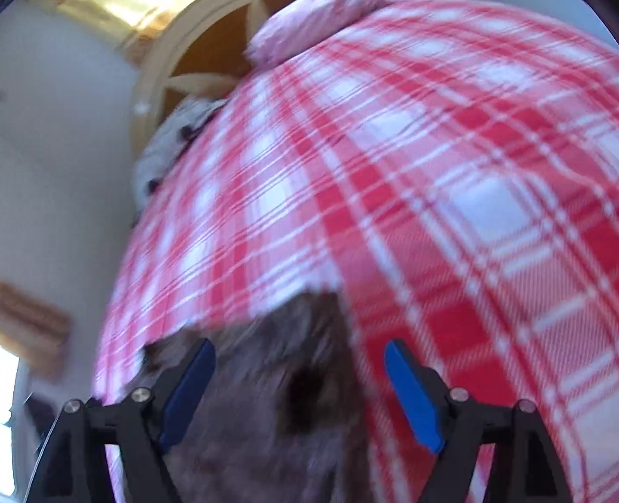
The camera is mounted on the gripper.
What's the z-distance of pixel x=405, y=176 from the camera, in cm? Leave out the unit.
21.4
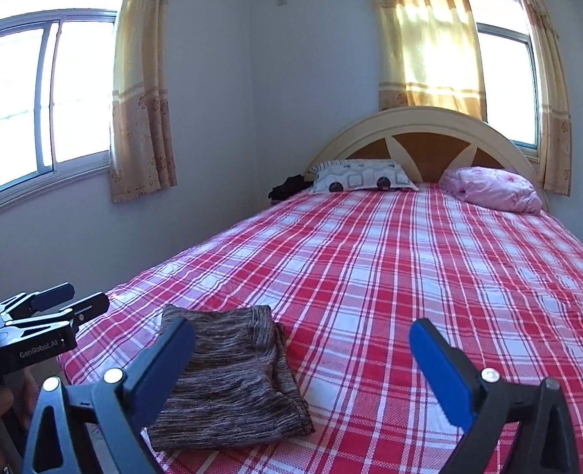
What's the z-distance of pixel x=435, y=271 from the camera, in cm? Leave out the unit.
56.5
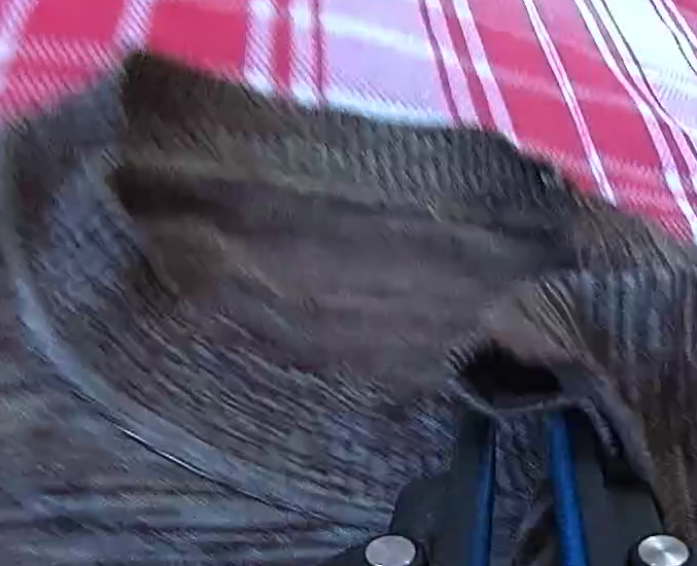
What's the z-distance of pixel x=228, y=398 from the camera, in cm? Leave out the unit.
13.4
